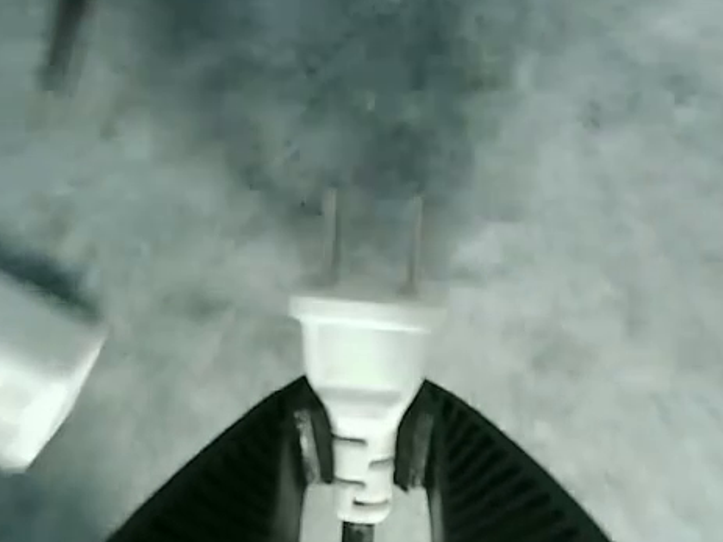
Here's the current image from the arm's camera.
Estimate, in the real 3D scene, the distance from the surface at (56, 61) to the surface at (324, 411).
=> ~0.081 metres
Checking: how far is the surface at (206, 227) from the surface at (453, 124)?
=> Straight line: 0.055 metres.
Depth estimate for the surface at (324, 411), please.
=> Estimated at 0.118 metres.
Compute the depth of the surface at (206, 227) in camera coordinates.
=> It's roughly 0.147 metres from the lens.
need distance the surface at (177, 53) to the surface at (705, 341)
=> I'd say 0.118 metres.
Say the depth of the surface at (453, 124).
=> The surface at (453, 124) sits about 0.128 metres away.
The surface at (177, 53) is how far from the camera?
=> Maybe 0.130 metres.
